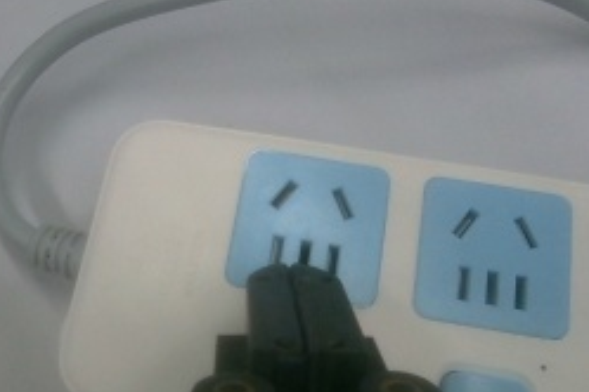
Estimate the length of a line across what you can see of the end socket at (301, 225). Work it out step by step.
True size ≈ 3.5 cm
Opposite edges: (236, 215), (383, 238)
Size in the image = sqrt((383 - 236)^2 + (238 - 215)^2) = 149 px
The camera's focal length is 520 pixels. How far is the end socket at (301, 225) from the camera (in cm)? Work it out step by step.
Depth = focal length * true size / size in the image = 520 * 3.5 / 149 = 12.2 cm
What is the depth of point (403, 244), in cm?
11.8
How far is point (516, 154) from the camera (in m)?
0.157
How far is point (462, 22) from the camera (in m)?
0.169
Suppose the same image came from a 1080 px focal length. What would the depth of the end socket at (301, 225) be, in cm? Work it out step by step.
Depth = focal length * true size / size in the image = 1080 * 3.5 / 149 = 25.4 cm
